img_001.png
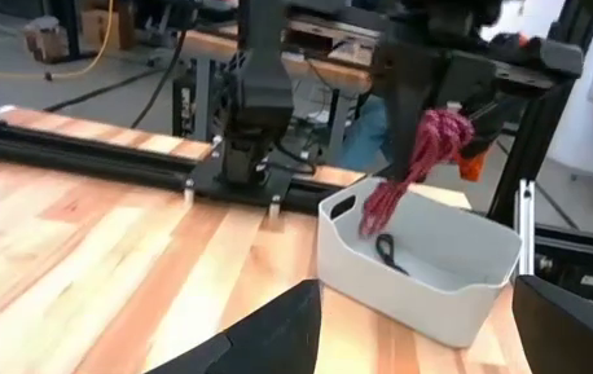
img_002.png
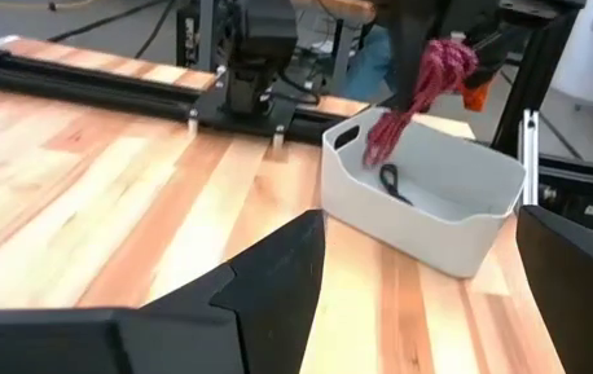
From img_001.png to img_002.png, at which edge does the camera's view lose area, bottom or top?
top
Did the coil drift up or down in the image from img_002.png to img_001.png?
down
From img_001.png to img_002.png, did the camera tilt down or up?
down
